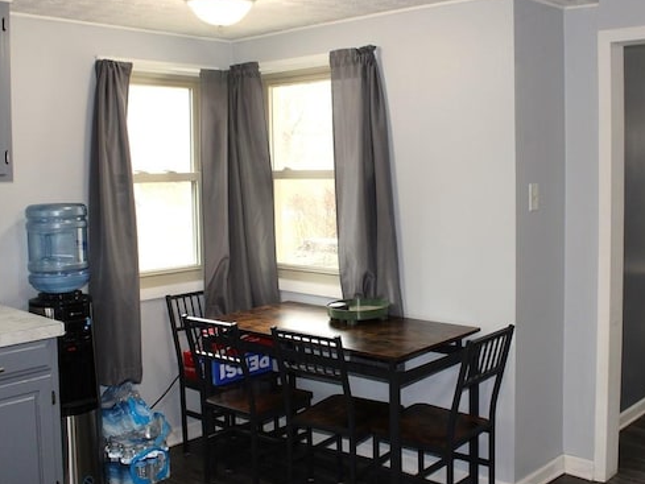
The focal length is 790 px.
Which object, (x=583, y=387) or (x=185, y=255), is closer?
(x=583, y=387)

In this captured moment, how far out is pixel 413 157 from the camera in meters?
3.85

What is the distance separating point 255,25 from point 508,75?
4.80 ft

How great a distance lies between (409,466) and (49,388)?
1781mm

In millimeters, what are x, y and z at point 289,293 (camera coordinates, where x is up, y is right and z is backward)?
(-297, -190, -4576)

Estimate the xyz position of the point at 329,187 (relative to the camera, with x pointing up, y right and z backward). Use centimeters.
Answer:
(30, 4, -443)

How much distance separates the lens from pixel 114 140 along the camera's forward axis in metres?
4.03

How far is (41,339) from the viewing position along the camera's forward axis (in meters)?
3.29

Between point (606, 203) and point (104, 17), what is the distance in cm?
260

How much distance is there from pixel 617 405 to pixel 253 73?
2.64 m

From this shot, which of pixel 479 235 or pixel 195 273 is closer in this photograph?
pixel 479 235

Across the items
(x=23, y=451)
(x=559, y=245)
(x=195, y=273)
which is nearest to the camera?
(x=23, y=451)

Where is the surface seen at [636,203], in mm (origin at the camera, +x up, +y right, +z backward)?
(227, 1863, -4615)

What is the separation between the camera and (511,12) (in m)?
3.43

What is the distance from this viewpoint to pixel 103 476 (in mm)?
3849

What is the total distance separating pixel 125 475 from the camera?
155 inches

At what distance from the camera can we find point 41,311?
364cm

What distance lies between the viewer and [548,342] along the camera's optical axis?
381 cm

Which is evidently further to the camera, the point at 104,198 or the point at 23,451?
the point at 104,198

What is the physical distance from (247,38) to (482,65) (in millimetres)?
1620

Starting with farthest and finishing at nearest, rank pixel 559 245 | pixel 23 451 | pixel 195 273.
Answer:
pixel 195 273 → pixel 559 245 → pixel 23 451

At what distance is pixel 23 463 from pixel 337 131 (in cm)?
208

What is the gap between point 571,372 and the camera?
392 centimetres
